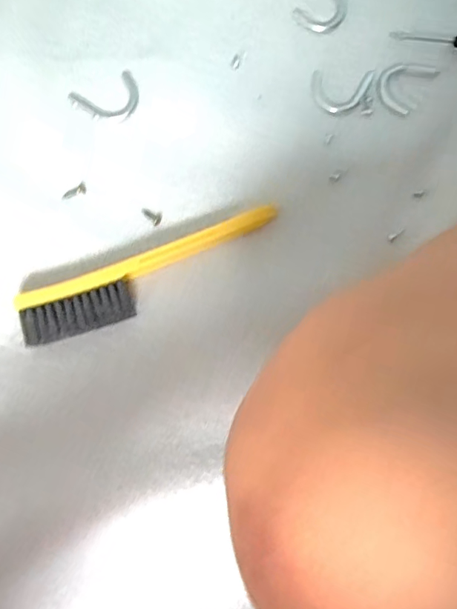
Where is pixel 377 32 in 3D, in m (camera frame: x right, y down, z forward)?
(0.109, -0.200, 0.341)

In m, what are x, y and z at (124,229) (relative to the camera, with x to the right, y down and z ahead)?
(-0.069, -0.050, 0.307)

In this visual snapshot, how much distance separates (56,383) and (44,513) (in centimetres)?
7.2

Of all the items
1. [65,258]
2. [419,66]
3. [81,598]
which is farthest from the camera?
[419,66]

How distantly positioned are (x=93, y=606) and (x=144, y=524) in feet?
0.16

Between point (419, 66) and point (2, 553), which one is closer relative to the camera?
point (2, 553)

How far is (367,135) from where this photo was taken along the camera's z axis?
0.33 m

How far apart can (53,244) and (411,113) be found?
263 millimetres

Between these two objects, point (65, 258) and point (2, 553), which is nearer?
point (2, 553)

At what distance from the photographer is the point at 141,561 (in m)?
0.26

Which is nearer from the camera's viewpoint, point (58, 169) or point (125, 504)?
point (125, 504)

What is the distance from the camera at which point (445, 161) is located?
32.0 cm

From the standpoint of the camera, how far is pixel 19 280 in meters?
0.30

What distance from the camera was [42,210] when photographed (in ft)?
1.01

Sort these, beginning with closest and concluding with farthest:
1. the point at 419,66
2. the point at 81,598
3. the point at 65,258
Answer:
the point at 81,598, the point at 65,258, the point at 419,66

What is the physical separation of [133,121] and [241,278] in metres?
0.14

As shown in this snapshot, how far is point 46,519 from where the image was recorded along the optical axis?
0.852ft

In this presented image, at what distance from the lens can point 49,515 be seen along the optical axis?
0.854 ft

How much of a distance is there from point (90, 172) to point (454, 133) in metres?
0.25

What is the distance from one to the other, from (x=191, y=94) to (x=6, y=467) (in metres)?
0.27

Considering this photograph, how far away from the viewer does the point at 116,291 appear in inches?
11.12

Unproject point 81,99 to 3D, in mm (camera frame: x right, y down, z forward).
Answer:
(-103, -144, 326)

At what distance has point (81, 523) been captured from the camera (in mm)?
260
